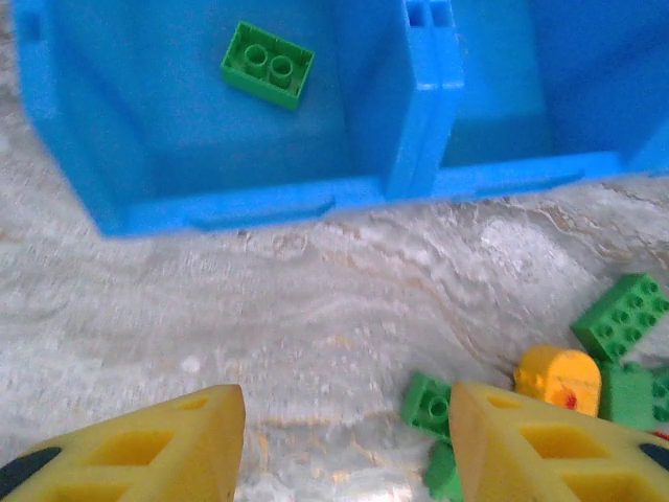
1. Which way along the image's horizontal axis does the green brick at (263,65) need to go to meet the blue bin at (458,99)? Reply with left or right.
right
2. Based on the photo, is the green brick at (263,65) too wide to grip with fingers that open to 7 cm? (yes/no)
no
